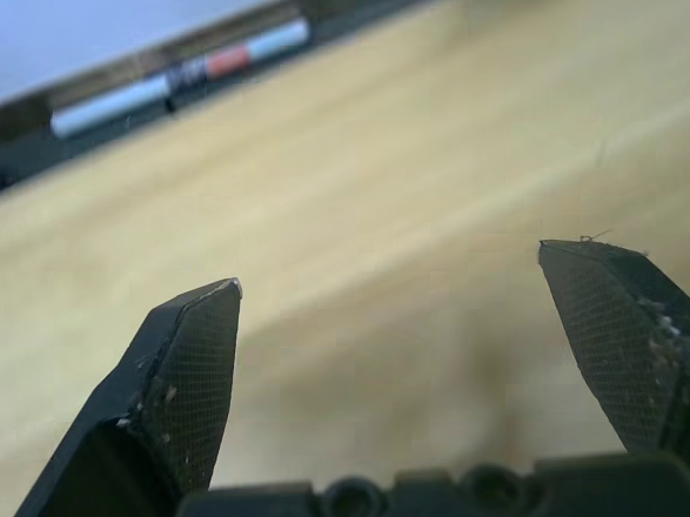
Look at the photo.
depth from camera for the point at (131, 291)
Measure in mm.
167
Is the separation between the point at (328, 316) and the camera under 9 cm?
No
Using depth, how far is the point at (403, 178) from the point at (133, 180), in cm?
10.7
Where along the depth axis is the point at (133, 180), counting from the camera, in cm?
18.6
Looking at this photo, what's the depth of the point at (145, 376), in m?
0.066
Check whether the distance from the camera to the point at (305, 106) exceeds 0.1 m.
Yes
